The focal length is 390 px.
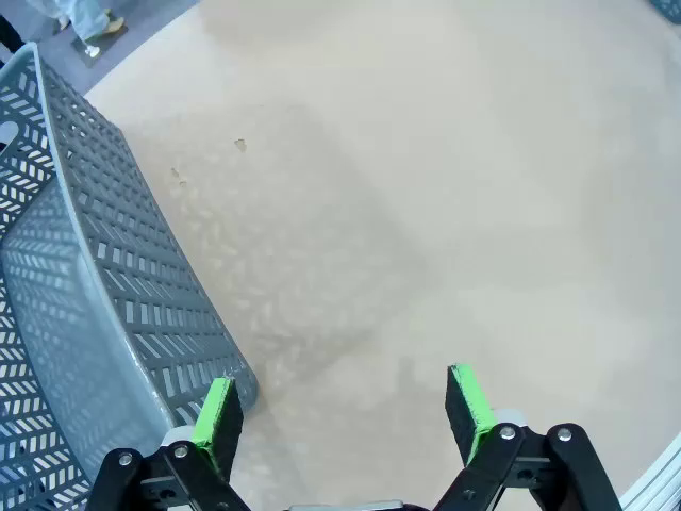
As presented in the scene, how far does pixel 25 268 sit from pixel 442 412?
39.3cm

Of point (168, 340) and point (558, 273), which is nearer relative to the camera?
point (168, 340)

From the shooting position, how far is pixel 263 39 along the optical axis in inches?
11.71

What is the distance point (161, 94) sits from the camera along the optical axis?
0.303 meters

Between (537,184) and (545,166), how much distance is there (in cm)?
1.7

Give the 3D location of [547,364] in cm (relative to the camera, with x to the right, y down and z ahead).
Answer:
(14.1, 7.3, 22.7)

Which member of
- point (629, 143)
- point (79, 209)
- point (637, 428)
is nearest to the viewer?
point (79, 209)

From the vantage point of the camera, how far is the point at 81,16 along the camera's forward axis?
4.100ft

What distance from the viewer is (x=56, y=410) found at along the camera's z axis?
26.4 cm

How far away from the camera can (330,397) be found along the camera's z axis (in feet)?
0.796

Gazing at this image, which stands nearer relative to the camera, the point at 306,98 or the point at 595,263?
the point at 595,263

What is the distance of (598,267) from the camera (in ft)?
0.763

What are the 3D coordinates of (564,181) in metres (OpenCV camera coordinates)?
(0.165, -0.055, 0.245)

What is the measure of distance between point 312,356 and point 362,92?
0.644ft

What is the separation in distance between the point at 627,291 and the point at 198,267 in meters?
0.318

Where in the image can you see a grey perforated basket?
(96, 289)

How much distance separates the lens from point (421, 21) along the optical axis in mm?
281

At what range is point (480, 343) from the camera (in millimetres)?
236
